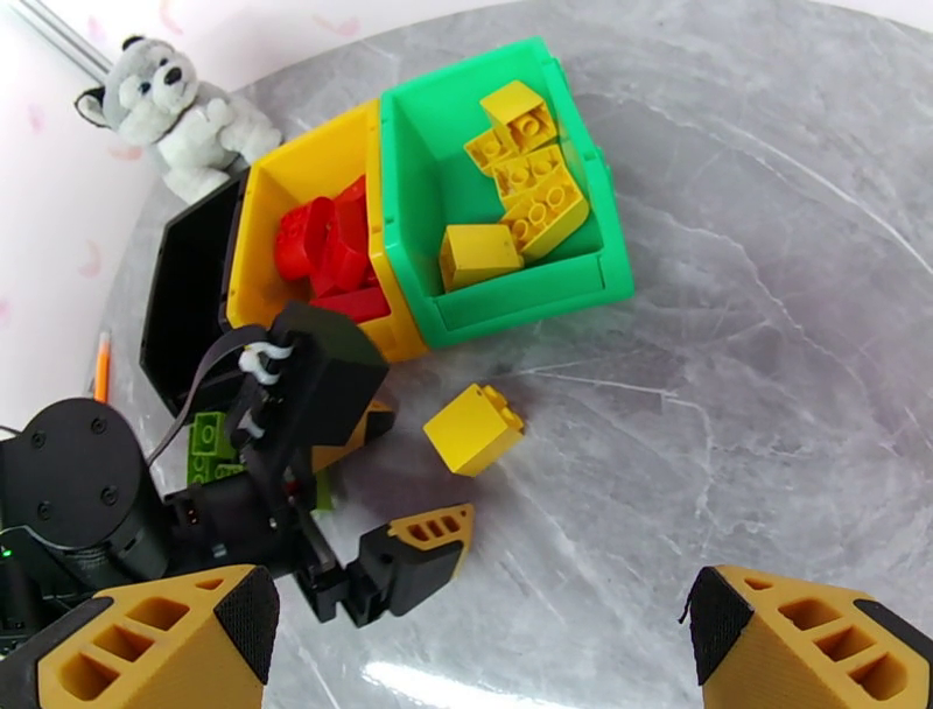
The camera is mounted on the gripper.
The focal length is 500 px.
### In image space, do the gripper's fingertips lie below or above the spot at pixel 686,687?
Above.

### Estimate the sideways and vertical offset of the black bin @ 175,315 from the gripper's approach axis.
264 millimeters left, 50 millimeters down.

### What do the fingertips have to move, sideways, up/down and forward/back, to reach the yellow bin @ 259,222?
163 millimeters left, 24 millimeters up, 278 millimeters forward.

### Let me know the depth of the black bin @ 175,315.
364 millimeters.

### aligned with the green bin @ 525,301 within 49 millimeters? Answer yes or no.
Yes.

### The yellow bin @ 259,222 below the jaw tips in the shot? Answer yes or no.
No.

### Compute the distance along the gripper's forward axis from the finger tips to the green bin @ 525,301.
190 millimeters.

